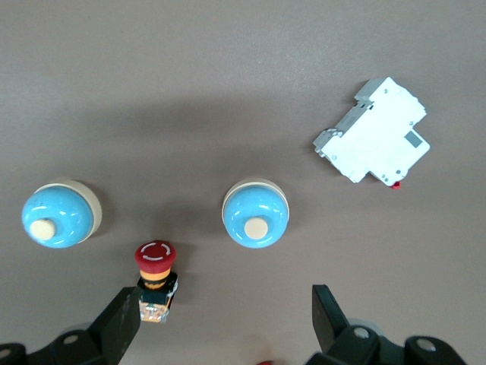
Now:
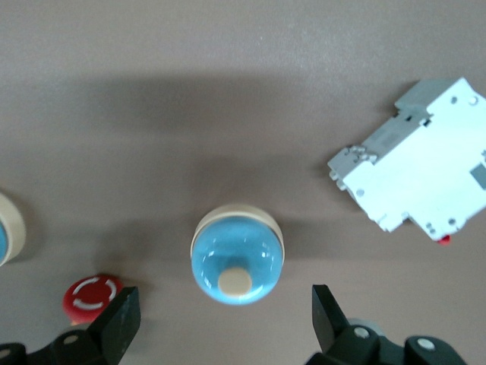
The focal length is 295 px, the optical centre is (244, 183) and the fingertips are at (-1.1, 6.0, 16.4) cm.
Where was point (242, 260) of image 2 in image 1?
[259, 213]
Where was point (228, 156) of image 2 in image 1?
[243, 144]
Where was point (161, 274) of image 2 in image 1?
[201, 236]
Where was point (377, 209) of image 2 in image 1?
[348, 168]
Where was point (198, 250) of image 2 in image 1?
[227, 212]
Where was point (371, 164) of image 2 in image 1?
[339, 137]
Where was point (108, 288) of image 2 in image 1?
[164, 248]
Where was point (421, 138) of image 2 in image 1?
[369, 118]
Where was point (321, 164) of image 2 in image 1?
[309, 143]
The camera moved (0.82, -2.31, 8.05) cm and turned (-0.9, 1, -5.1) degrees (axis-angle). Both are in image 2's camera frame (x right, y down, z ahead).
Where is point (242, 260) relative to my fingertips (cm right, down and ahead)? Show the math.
In image 1: (259, 213)
Lens distortion: small
With the camera's turn undone = (259, 213) rotated by (0.9, -1, 5.1) degrees = (251, 209)
Parallax in y = 209 - 260 = -51 px
Pixels from centre = 209 - 183 = 26 px
Depth = (focal length × move down - pixels from centre × move ahead) / parallax = (295 × (-2.31) - 26 × 8.05) / (-51) = (-681.45 - 209.3) / (-51) = -890.75 / (-51) = 17.5 cm
Right of the camera = (x - centre x) × depth / focal length = (242 - 244) × 17.5 / 295 = -0.1 cm
Down from the camera = (y - centre y) × depth / focal length = (260 - 183) × 17.5 / 295 = 4.6 cm
From the fingertips = (right, down, depth) - fingertips = (-0.1, 4.6, 17.5) - (-1.1, 6.0, 16.4) = (1.0, -1.4, 1.1) cm
Between the fingers? maybe
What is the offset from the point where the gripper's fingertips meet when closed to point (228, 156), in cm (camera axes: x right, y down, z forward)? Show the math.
In image 1: (243, 144)
Lens distortion: small
With the camera's turn undone = (243, 144) rotated by (0.9, -1, 5.1) degrees = (242, 139)
Parallax in y = 139 - 156 = -17 px
Pixels from centre = 139 - 183 = -44 px
Depth = (focal length × move down - pixels from centre × move ahead) / parallax = (295 × (-2.31) - (-44) × 8.05) / (-17) = (-681.45 - (-354.2)) / (-17) = -327.25 / (-17) = 19.2 cm
Right of the camera = (x - centre x) × depth / focal length = (228 - 244) × 19.2 / 295 = -1.0 cm
Down from the camera = (y - centre y) × depth / focal length = (156 - 183) × 19.2 / 295 = -1.8 cm
From the fingertips = (right, down, depth) - fingertips = (-1.0, -1.8, 19.2) - (-1.1, 6.0, 16.4) = (0.1, -7.8, 2.8) cm
Between the fingers? no
